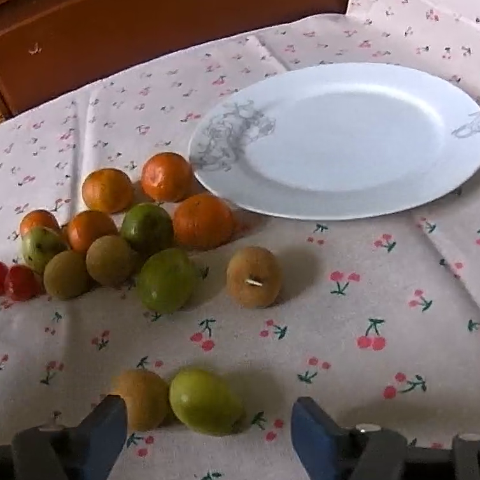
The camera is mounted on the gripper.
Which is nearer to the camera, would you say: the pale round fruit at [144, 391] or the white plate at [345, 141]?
The pale round fruit
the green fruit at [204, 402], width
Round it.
3 centimetres
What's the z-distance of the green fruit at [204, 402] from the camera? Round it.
18 centimetres
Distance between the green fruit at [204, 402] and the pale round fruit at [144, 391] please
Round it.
3 centimetres
